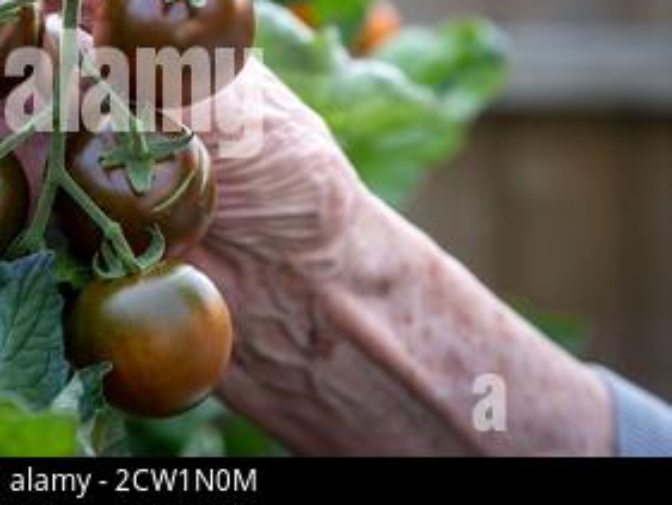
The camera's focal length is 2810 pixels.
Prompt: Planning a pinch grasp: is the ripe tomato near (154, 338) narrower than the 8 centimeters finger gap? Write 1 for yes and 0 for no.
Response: 1

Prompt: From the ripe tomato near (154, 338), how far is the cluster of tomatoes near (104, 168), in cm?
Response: Best guess: 5.0 centimeters.

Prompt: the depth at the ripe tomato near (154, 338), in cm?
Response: 74.6 centimeters or so.

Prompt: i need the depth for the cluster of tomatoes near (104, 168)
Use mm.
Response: That's 765 millimeters.

